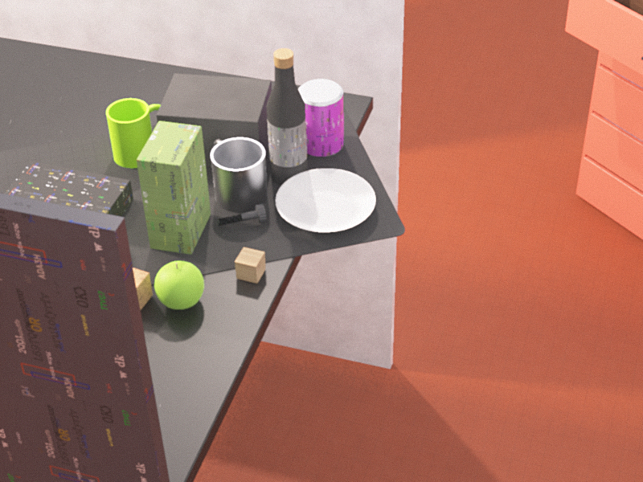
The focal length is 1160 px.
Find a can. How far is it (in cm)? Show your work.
Position in the image: (323, 117)
Edges: (319, 79), (329, 155)
Size in pixels = sqrt((329 - 319)^2 + (155 - 79)^2) = 77 px
Actual size: about 12.5 cm
Depth = focal length * actual size / size in pixels = 1160 * 12.5 / 77 = 188.3 cm
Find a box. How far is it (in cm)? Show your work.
Position in the image: (174, 186)
Edges: (166, 122), (180, 252)
Size in pixels = sqrt((180 - 166)^2 + (252 - 122)^2) = 131 px
Actual size: about 19.6 cm
Depth = focal length * actual size / size in pixels = 1160 * 19.6 / 131 = 173.6 cm
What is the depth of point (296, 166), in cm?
183.9
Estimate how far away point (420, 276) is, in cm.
296.5
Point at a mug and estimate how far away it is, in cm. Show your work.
Position in the image: (129, 129)
Edges: (116, 163), (136, 99)
Size in pixels = sqrt((136 - 116)^2 + (163 - 99)^2) = 67 px
Actual size: about 10.9 cm
Depth = focal length * actual size / size in pixels = 1160 * 10.9 / 67 = 188.7 cm
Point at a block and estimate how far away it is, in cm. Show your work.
Position in the image: (250, 265)
Edges: (246, 280), (253, 250)
Size in pixels = sqrt((253 - 246)^2 + (280 - 250)^2) = 31 px
Actual size: about 4.5 cm
Depth = focal length * actual size / size in pixels = 1160 * 4.5 / 31 = 168.4 cm
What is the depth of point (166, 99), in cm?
188.0
